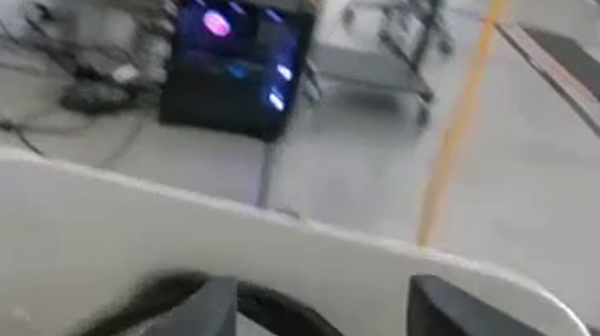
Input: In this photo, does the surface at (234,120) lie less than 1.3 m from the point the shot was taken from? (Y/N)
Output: N
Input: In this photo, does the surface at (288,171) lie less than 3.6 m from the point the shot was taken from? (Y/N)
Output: Y
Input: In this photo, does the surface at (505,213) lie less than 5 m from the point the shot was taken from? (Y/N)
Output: Y
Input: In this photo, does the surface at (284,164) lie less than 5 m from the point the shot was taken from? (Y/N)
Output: Y
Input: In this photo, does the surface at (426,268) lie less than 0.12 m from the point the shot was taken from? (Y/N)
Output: N
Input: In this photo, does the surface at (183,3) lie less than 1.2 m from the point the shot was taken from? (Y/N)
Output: N
